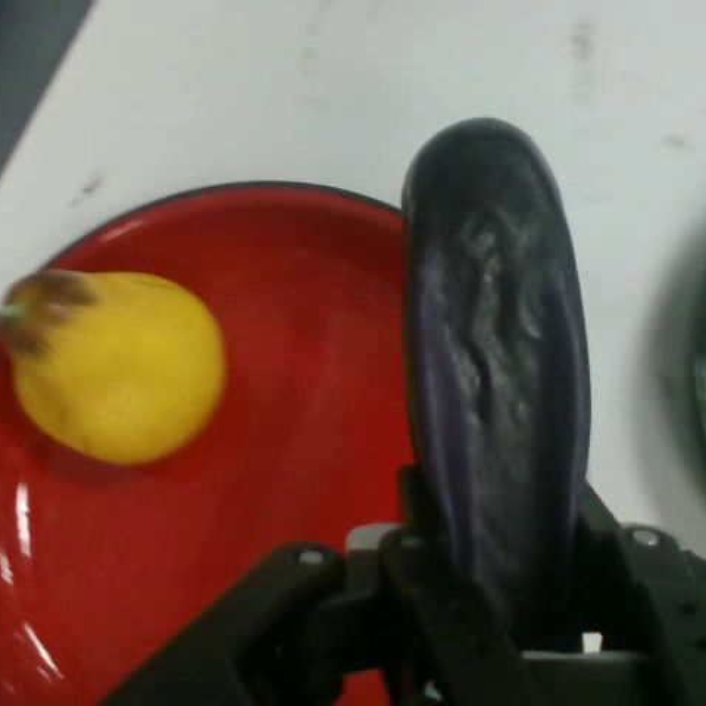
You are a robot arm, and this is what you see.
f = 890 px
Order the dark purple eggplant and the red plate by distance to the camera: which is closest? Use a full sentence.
Of the dark purple eggplant and the red plate, the camera is closer to the dark purple eggplant.
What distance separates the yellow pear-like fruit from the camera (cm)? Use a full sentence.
The yellow pear-like fruit has a depth from the camera of 31.4cm.
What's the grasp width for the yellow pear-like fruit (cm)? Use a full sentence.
The physical width of the yellow pear-like fruit comes out to 7.7cm.
